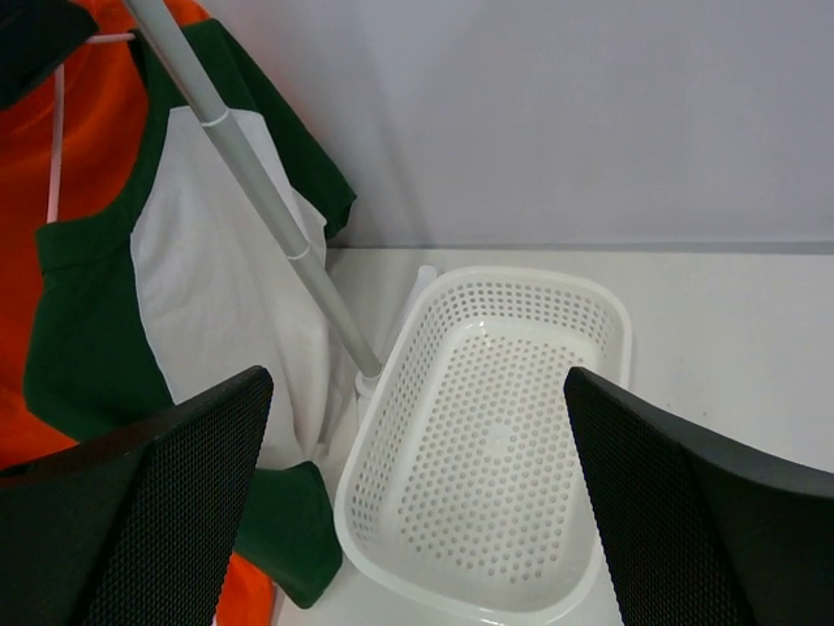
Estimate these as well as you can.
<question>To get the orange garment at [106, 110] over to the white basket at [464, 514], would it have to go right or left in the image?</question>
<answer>Right.</answer>
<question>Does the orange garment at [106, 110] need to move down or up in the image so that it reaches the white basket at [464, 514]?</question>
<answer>Down.</answer>
